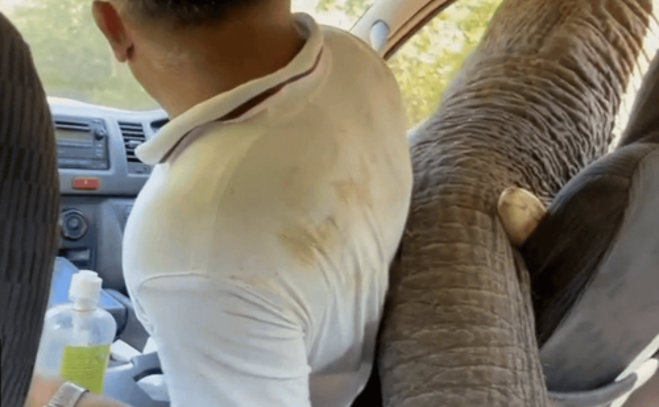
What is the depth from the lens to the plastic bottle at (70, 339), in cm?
104.5
